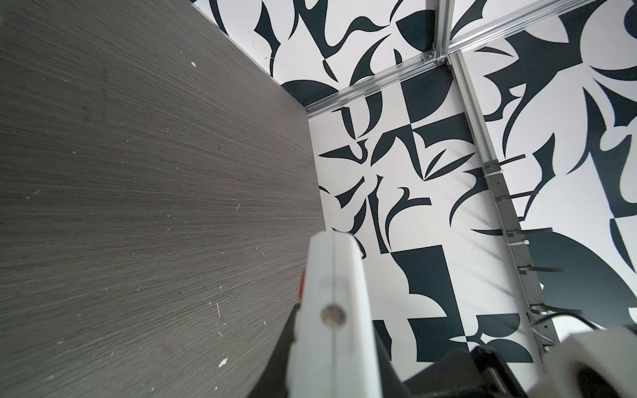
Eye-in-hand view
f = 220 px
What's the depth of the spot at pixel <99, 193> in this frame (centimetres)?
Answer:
20.2 centimetres
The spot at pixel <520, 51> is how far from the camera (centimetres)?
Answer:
56.2 centimetres
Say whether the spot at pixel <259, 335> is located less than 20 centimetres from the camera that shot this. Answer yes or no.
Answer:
No
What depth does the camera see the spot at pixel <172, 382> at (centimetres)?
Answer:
22.0 centimetres
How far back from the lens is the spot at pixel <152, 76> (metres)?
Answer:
0.273 metres
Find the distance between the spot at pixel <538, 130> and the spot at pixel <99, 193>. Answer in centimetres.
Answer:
79.4 centimetres
